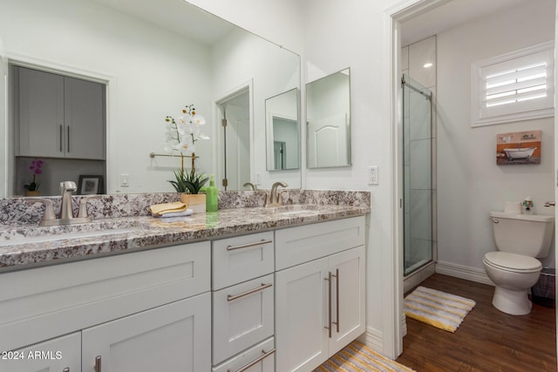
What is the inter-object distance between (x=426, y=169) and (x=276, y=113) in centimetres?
185

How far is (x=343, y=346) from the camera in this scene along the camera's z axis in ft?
4.75

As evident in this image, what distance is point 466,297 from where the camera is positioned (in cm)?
224

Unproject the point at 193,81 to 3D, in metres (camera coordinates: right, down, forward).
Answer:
(-0.51, -0.62, 1.53)

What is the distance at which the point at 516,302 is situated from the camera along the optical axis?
1959mm

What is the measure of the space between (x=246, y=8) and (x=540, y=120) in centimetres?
263

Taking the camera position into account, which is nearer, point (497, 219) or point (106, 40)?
point (106, 40)

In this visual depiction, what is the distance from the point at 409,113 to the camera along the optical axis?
2451 mm

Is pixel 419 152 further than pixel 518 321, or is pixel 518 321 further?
pixel 419 152

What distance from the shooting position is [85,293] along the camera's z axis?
0.68 m

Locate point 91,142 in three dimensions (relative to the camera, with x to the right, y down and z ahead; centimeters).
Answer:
(-88, -20, 121)

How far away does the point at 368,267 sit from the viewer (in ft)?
5.38

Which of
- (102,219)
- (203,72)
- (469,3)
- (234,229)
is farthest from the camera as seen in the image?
(469,3)

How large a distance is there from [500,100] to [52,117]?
3.39 meters

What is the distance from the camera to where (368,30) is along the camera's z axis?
163cm

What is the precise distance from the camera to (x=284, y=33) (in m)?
1.97

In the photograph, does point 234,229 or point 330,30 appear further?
point 330,30

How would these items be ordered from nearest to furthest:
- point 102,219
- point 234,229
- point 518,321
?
point 234,229
point 102,219
point 518,321

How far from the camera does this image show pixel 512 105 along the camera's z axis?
2373 millimetres

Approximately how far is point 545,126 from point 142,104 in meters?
3.14

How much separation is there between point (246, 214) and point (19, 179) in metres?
0.96

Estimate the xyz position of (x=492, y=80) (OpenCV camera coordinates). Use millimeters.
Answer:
(2065, -1022, 2484)

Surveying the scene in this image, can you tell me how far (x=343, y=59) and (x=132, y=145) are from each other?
4.73 feet
